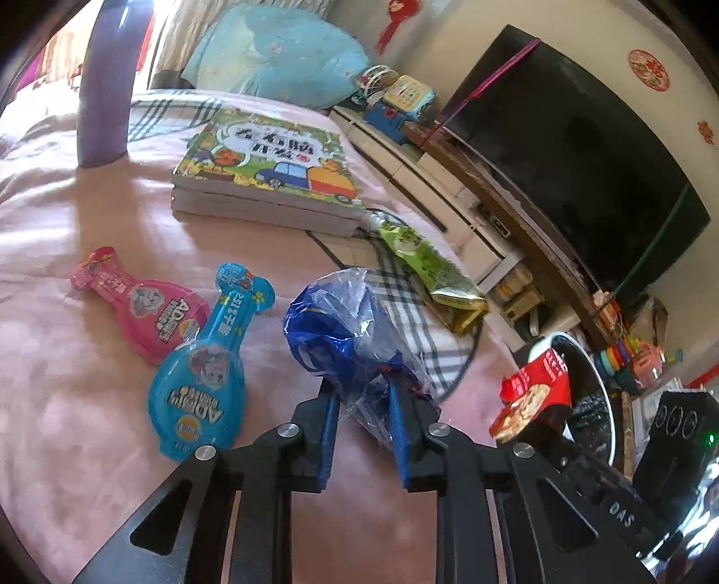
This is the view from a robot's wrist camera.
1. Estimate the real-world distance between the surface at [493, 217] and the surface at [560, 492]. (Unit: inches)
About 46.6 in.
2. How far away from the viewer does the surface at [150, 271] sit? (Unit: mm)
About 135 mm.
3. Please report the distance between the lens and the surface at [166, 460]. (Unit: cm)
About 9.0 cm.
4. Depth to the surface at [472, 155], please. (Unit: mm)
About 1060 mm.
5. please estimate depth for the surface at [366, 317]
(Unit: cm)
About 11.0 cm.
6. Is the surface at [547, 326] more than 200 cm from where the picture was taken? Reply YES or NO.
NO.
